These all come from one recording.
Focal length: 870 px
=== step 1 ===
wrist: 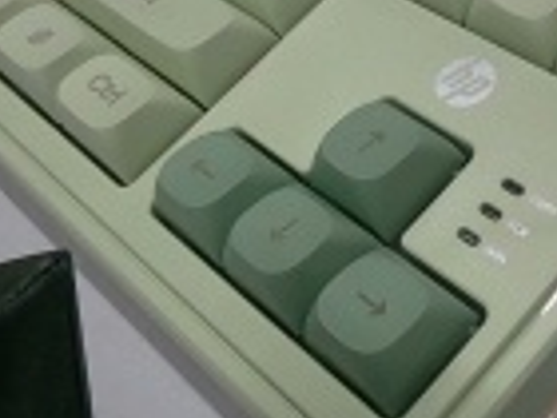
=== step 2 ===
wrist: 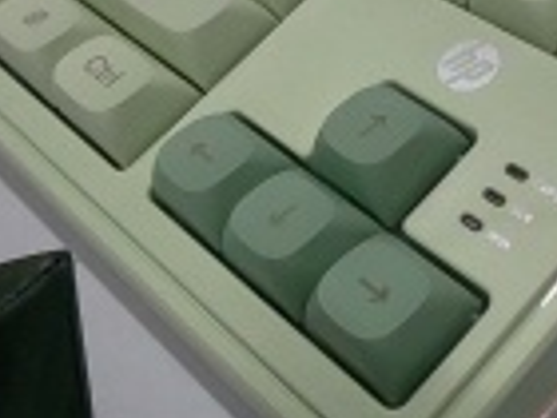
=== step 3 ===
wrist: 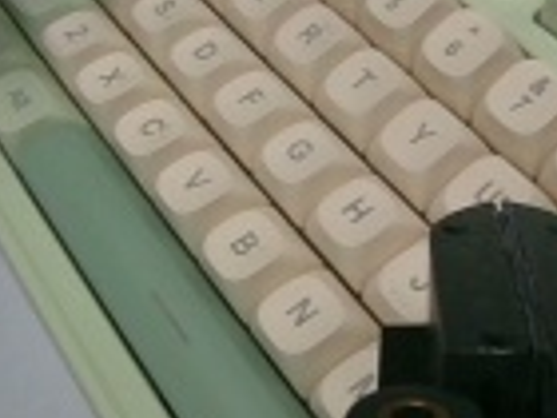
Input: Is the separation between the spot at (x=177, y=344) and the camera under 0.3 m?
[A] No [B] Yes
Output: B
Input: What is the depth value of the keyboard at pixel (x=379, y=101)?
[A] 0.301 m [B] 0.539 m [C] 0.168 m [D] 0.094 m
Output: C
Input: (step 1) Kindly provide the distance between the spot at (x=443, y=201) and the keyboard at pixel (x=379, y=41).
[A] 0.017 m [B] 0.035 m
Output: B
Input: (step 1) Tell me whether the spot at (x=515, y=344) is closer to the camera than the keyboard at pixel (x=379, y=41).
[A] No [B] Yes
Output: B
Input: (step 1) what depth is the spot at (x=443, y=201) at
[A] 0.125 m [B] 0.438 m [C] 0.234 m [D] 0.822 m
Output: A
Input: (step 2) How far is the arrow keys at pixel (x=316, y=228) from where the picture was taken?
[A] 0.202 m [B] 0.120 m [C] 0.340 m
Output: B
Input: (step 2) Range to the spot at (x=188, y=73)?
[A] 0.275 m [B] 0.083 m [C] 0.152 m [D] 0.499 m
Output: C
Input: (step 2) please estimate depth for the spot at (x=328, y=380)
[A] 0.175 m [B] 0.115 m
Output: B
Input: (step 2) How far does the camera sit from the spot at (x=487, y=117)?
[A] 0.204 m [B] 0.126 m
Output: B
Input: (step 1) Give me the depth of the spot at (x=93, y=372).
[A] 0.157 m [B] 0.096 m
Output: A
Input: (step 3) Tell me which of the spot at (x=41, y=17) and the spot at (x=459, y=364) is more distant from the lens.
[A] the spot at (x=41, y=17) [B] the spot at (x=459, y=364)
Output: A
